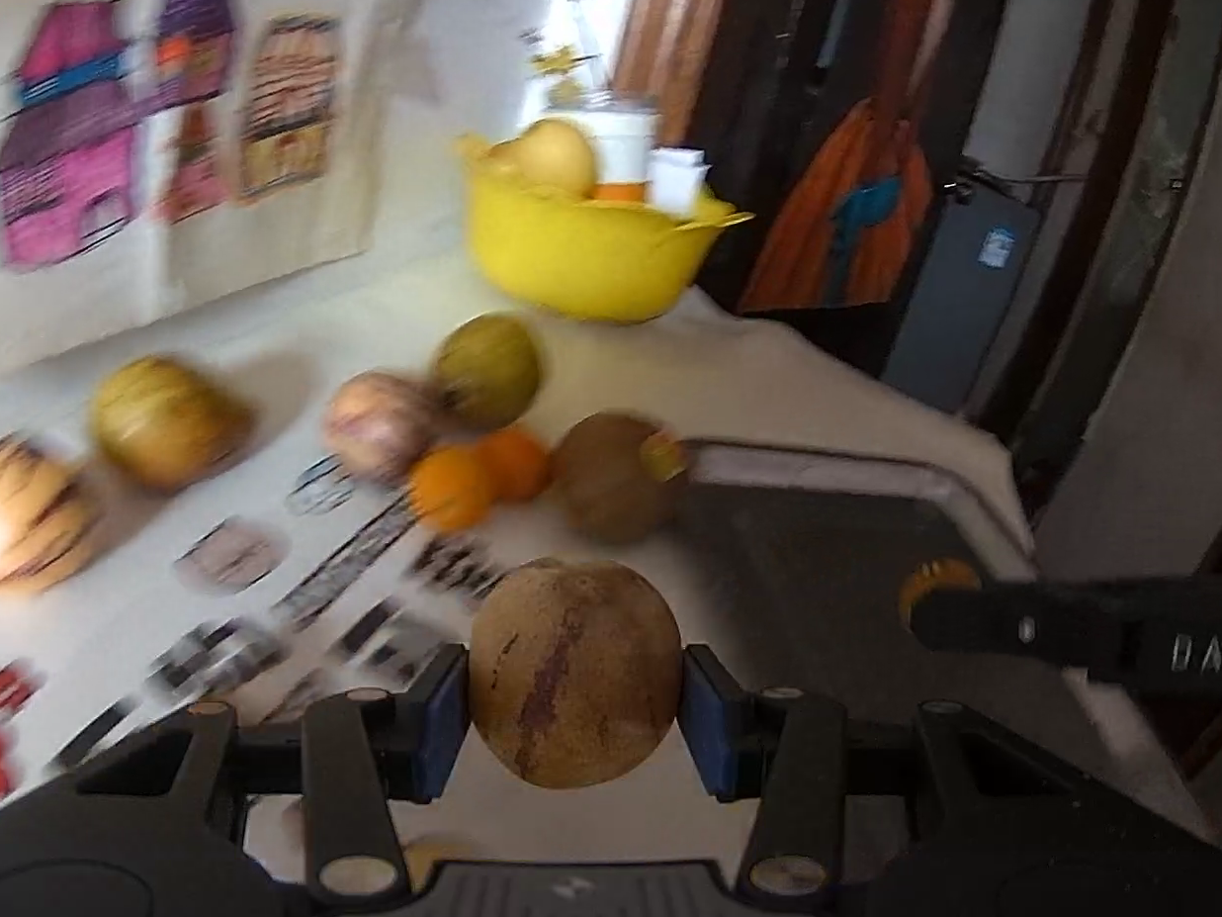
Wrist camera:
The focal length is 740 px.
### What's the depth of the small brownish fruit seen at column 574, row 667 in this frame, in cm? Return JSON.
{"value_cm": 12.1}

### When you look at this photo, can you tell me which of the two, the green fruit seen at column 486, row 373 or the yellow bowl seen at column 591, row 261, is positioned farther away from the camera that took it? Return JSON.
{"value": "yellow bowl"}

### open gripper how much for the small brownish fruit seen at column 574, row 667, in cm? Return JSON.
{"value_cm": 3.8}

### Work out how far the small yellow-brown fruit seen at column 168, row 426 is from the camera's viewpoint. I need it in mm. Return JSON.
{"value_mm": 236}

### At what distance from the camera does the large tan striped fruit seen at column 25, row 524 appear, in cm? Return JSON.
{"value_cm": 17.6}

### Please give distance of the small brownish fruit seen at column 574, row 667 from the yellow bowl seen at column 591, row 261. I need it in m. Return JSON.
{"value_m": 0.381}

